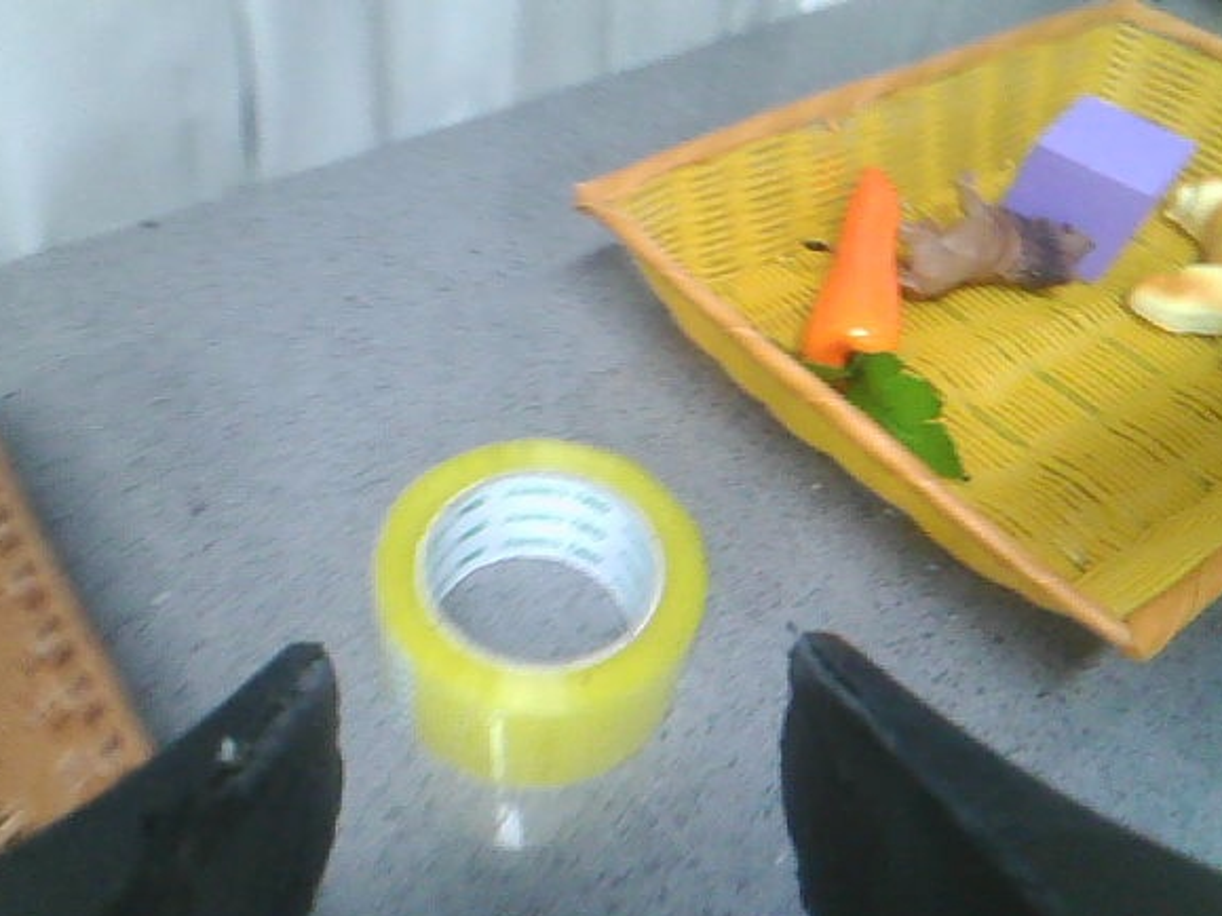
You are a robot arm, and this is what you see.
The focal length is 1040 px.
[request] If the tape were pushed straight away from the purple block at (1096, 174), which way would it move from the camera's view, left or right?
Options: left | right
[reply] left
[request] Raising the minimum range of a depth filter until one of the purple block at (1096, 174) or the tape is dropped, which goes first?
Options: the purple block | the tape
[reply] the tape
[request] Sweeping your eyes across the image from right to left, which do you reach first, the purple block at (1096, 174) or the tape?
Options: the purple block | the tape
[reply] the purple block
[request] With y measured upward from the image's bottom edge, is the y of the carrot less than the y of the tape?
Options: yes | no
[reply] no
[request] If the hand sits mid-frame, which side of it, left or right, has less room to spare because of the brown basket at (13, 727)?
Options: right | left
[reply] left
